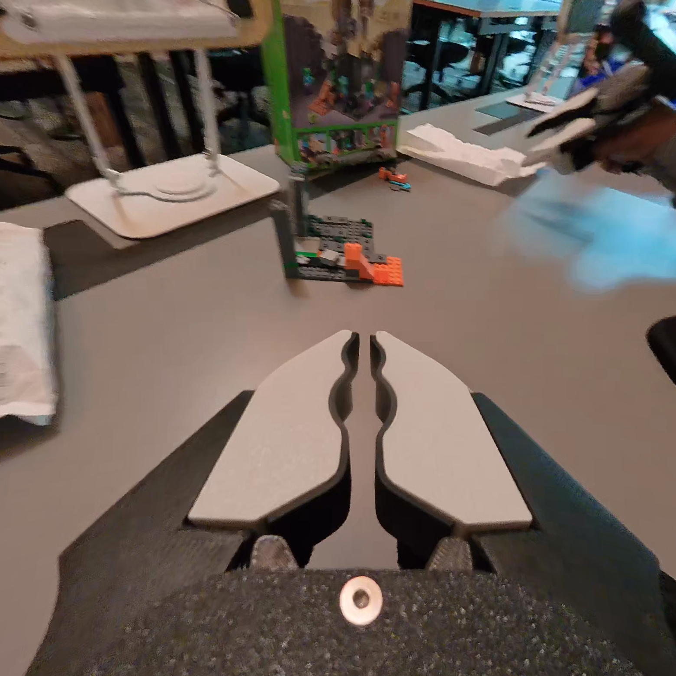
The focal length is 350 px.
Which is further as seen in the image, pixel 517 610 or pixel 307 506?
pixel 307 506

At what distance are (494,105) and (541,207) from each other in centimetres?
67.5

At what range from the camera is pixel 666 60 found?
1.169 ft

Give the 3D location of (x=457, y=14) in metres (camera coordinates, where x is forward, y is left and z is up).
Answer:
(2.733, -0.914, 2.424)

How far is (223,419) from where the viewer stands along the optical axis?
3.39 inches

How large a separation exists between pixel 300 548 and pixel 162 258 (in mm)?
396

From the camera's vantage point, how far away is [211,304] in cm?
35.1

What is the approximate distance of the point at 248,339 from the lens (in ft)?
1.048

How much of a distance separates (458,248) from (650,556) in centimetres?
35.5

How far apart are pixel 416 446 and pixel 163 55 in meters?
4.598

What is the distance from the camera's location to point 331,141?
56.3 centimetres

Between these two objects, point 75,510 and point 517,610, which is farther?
point 75,510

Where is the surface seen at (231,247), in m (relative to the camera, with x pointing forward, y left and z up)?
(0.420, 0.120, 0.102)

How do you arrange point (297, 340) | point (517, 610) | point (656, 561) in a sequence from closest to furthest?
point (517, 610), point (656, 561), point (297, 340)

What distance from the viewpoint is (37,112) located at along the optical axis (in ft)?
8.843

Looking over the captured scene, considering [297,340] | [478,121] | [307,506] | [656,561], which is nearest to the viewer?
[307,506]

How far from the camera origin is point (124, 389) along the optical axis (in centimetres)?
28.0

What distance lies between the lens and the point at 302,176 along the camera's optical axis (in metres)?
0.385

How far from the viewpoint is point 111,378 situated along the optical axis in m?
0.286

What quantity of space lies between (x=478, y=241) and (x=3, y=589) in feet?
1.690

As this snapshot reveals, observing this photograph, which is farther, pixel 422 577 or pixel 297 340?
pixel 297 340

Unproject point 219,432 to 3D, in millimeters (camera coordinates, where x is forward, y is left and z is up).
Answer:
(82, 27, -22)
